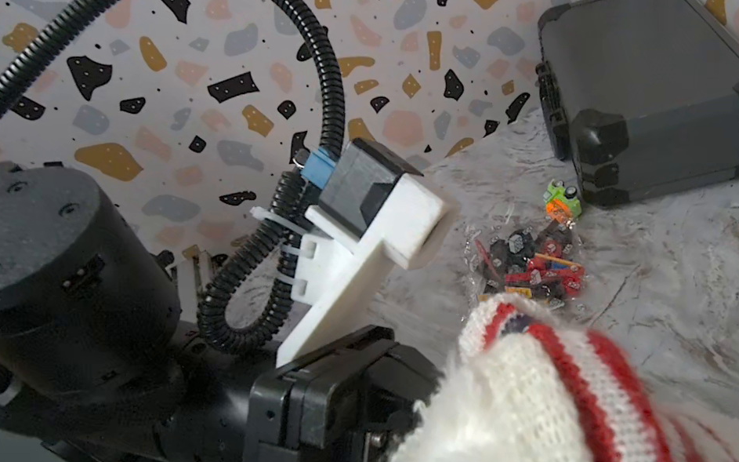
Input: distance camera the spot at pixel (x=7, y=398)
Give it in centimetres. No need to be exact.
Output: about 26 centimeters
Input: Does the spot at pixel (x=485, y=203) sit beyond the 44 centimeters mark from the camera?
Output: yes
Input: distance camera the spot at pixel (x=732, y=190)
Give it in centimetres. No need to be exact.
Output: about 50 centimeters
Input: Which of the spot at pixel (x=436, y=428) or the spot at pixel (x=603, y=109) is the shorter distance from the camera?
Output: the spot at pixel (x=436, y=428)
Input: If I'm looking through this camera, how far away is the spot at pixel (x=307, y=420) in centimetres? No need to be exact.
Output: about 19 centimeters
